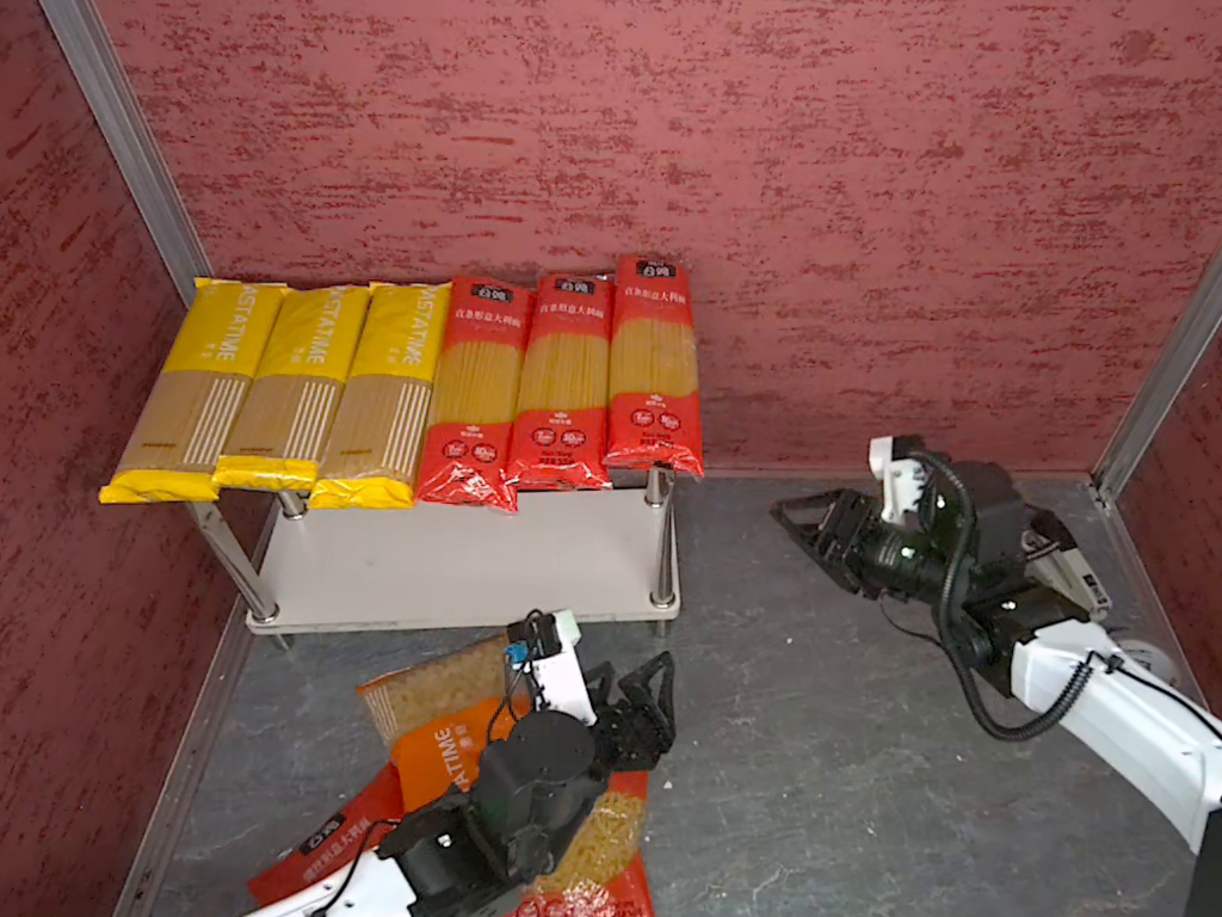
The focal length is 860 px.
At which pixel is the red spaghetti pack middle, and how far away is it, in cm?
(563, 380), 78.7 cm
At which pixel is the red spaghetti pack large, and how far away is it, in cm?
(468, 457), 73.2 cm
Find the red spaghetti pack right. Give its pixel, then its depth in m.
(656, 382), 0.793 m
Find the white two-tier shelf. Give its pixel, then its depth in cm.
(562, 555), 107.0 cm
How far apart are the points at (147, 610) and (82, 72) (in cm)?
53.5
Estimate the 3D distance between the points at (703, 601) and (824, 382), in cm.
32.9
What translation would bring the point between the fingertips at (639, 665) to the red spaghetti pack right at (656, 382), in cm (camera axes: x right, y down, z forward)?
1.6, -25.6, 3.1
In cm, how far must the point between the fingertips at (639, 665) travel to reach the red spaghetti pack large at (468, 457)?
23.2
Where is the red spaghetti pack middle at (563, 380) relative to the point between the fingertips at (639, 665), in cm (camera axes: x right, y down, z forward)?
-6.9, -25.7, 2.5
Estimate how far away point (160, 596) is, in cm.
97.0
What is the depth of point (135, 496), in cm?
71.6
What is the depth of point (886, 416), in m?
1.178
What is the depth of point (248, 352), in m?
0.828
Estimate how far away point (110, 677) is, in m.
0.885
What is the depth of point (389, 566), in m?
1.050
